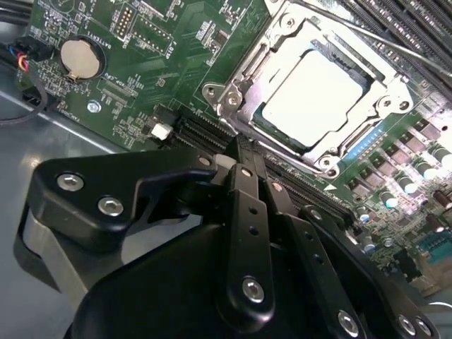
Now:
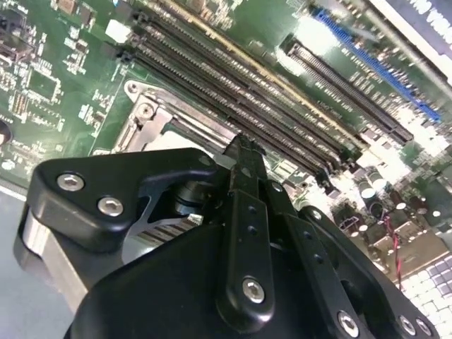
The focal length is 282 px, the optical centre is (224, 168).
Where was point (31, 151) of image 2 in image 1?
[125, 87]
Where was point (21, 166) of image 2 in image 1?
[108, 109]
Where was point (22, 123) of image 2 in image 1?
[123, 49]
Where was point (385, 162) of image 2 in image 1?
out of view
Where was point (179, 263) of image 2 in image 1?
on the gripper
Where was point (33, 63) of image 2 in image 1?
out of view
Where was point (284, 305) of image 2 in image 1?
on the gripper
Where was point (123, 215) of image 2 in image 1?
on the gripper
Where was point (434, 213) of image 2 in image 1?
out of view
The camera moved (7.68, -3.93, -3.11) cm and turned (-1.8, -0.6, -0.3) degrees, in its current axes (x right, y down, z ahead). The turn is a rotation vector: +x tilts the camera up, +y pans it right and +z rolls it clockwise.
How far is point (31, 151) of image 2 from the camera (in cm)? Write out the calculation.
Same point in image 1: (125, 87)
Lens distortion: small
With the camera's turn undone = (125, 87) rotated by (1.8, 0.6, 0.3) degrees = (128, 77)
Shift in x = 128 − 31 = 97 px
Pixels from centre = 128 − 224 = -96 px
Depth = (focal length × move right − pixels from centre × move ahead) ÷ shift = (282 × 7.68 − (-96) × (-3.11)) ÷ 97 = (2165.76 − 298.56) ÷ 97 = 1867.2 ÷ 97 = 19.2 cm
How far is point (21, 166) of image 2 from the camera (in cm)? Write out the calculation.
Same point in image 1: (108, 109)
Lens distortion: small
With the camera's turn undone = (108, 109) rotated by (1.8, 0.6, 0.3) degrees = (111, 99)
Shift in x = 111 − 21 = 90 px
Pixels from centre = 111 − 224 = -113 px
Depth = (focal length × move right − pixels from centre × move ahead) ÷ shift = (282 × 7.68 − (-113) × (-3.11)) ÷ 90 = (2165.76 − 351.43) ÷ 90 = 1814.33 ÷ 90 = 20.2 cm
